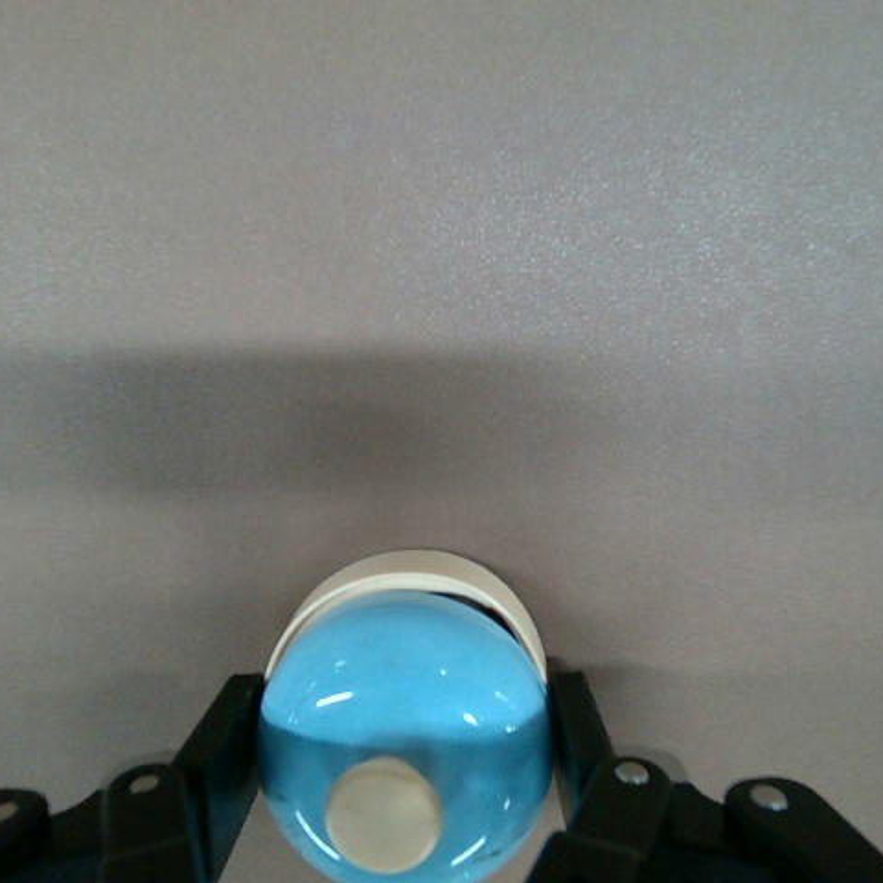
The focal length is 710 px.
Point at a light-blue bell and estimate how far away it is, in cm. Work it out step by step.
Position in the image: (405, 727)
Edges: (262, 717), (547, 717)
Size in pixels = 547 - 262 = 285 px
Physical size ~ 5.2 cm
Depth = focal length * physical size / size in pixels = 710 * 5.2 / 285 = 13.0 cm
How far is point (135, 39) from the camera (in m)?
0.14
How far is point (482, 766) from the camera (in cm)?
12.2
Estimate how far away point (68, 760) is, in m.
0.16
